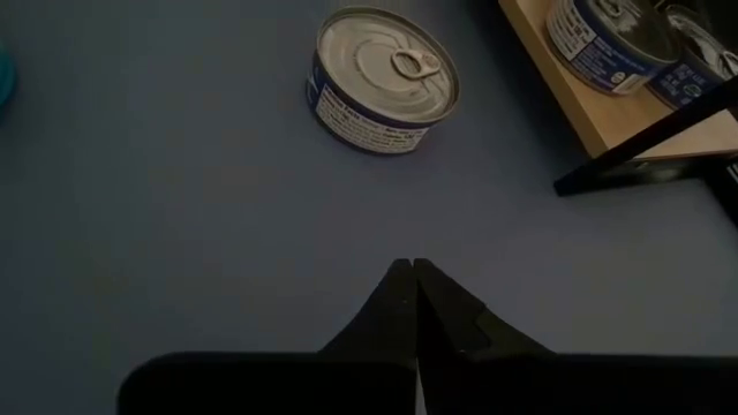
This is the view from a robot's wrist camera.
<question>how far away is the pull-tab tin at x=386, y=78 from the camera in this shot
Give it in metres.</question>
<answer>Its depth is about 0.201 m.</answer>
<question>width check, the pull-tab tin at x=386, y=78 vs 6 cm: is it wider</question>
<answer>Yes.</answer>
